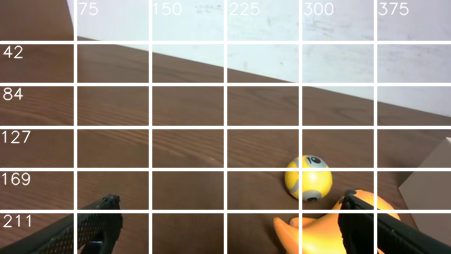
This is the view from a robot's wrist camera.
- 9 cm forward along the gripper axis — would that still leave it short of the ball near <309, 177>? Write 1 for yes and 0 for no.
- 1
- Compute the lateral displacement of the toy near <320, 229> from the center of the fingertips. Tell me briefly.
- Should be 8.8 cm right.
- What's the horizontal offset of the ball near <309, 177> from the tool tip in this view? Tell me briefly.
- Just about 9.8 cm right.
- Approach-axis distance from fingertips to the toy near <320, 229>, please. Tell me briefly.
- Roughly 7.7 cm ahead of the tips.
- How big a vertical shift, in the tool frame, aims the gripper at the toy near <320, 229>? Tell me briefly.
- Estimate: 10.5 cm down.
